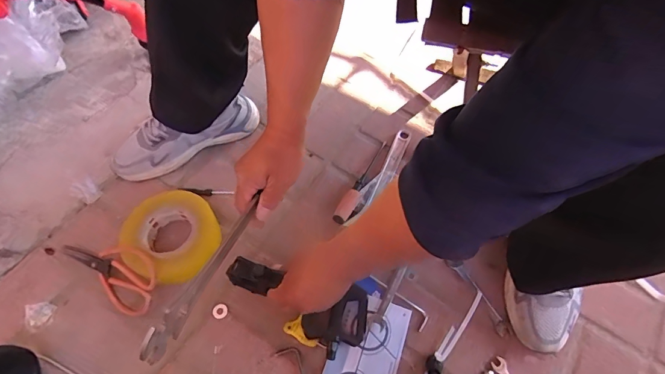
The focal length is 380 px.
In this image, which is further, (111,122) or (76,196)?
(111,122)

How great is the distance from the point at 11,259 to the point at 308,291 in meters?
0.50

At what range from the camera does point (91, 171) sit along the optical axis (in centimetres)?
69.4

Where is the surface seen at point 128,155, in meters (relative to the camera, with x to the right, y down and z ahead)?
(-0.355, -0.054, 0.662)

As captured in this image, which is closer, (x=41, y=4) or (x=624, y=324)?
(x=624, y=324)

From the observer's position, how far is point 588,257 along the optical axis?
425mm

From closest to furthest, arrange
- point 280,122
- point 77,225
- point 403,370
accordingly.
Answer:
point 280,122 → point 403,370 → point 77,225

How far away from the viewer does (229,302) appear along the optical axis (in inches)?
23.54

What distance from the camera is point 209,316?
0.59 metres

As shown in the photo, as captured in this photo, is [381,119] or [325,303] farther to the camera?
[381,119]

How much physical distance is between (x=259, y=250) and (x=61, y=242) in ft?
1.08

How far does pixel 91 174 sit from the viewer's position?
0.69 meters

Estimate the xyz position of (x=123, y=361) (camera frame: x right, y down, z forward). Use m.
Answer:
(-0.302, 0.251, 0.551)

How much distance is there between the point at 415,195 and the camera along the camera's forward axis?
1.105 feet

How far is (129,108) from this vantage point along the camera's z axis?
765 mm

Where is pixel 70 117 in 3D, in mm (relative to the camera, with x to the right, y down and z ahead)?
(-513, -135, 747)

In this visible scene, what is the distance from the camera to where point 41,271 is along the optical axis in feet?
2.00

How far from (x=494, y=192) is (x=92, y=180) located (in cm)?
68.3

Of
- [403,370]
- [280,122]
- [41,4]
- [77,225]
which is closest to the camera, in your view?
[280,122]

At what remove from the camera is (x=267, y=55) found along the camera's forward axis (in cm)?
45.3

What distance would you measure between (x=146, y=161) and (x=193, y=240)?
0.17 meters

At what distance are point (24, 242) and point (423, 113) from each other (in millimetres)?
760

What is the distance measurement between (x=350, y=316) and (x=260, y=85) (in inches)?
21.34
